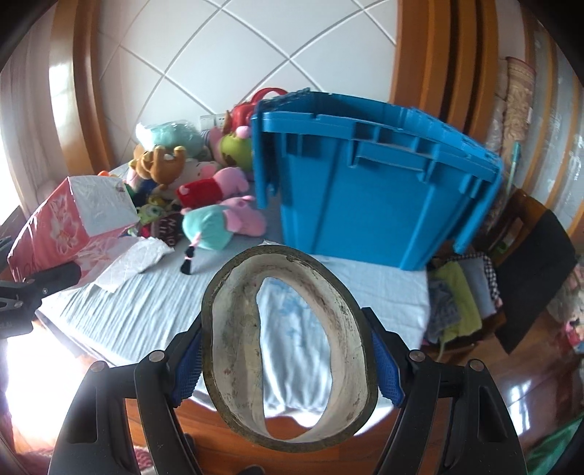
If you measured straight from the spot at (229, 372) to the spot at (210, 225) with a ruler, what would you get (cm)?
37.7 cm.

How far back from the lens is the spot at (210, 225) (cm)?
43.4 cm.

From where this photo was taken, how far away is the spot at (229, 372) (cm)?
9.6 cm.

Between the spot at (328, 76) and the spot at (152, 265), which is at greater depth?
The spot at (328, 76).

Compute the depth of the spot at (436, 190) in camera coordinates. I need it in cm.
29.5 cm.

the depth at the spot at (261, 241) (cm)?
48.0 cm.

